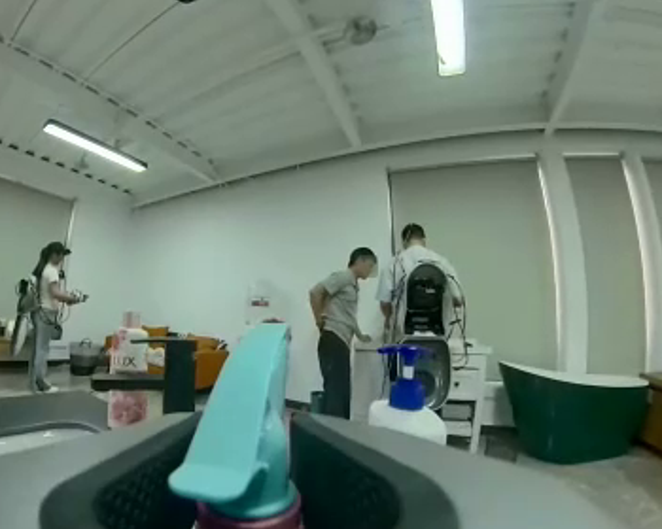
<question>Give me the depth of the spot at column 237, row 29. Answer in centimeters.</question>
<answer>The distance from the camera to the spot at column 237, row 29 is 160 centimeters.</answer>
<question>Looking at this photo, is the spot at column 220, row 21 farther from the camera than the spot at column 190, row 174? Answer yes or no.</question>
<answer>no</answer>
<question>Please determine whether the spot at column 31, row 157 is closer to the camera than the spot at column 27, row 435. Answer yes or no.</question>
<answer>no</answer>
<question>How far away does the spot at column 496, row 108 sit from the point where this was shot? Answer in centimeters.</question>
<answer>The distance from the camera to the spot at column 496, row 108 is 249 centimeters.</answer>
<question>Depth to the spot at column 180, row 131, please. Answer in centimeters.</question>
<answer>The distance between the lens and the spot at column 180, row 131 is 262 centimeters.</answer>
